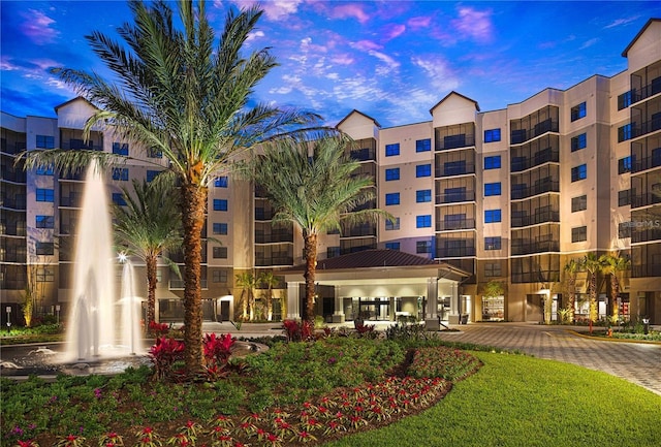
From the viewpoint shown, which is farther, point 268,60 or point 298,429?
point 268,60

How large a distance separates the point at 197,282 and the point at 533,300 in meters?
47.1

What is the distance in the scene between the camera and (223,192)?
2537 inches

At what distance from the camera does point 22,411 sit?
31.9ft

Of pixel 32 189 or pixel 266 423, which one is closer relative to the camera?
pixel 266 423

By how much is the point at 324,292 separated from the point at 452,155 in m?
20.2

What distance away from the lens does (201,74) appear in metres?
14.8

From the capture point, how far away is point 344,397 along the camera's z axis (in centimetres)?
1129

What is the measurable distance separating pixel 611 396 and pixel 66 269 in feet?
184

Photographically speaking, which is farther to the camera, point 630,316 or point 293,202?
point 630,316

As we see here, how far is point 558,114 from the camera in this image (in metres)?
54.7

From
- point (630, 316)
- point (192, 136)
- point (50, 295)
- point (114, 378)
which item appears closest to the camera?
point (114, 378)

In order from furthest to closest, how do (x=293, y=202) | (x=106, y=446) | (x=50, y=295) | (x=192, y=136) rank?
(x=50, y=295) → (x=293, y=202) → (x=192, y=136) → (x=106, y=446)

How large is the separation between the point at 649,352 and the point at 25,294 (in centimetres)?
5320

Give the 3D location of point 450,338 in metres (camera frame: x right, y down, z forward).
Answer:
(6.72, 6.41, 31.72)

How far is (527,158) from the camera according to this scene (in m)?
56.7

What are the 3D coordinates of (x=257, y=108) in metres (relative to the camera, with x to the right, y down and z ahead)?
(-2.19, -3.44, 17.03)

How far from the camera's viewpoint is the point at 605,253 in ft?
164

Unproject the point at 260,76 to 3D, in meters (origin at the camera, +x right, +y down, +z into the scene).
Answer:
(-1.93, -4.07, 15.74)

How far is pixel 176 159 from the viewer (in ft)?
48.9

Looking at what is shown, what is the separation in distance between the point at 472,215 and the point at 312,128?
42612mm

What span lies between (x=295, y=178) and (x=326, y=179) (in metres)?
1.55

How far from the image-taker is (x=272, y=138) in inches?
682
